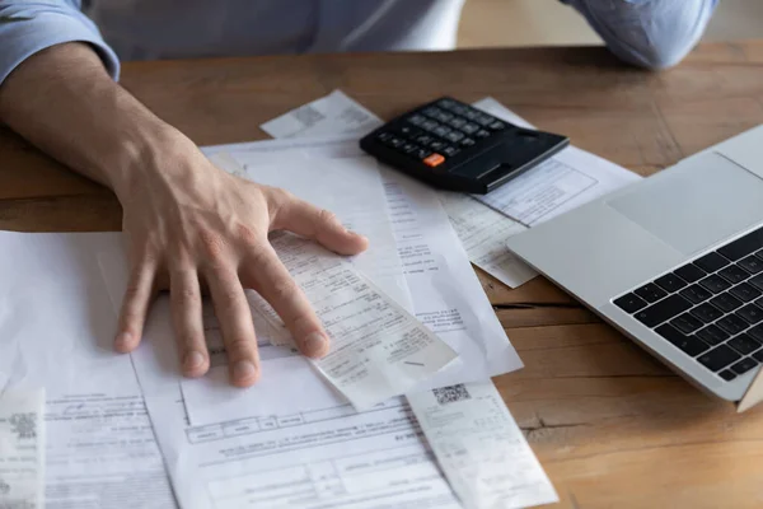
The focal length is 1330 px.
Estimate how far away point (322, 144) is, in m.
1.184
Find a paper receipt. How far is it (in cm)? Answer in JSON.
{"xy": [361, 327], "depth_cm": 97.9}
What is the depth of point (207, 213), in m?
1.034
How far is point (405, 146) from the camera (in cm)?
115.5
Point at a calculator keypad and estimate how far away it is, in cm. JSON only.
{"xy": [441, 131], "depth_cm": 117.1}
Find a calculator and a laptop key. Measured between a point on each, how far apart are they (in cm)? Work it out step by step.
Calculator: at (459, 145), depth ≈ 115.2 cm
Laptop key: at (663, 311), depth ≈ 97.9 cm
Offset in the image plane ≈ 19.4 cm
Depth offset = 115.2 - 97.9 = 17.3 cm
Straight-line distance = √(offset in the image plane² + depth offset²) = √(19.4² + 17.3²) = 26.0 cm
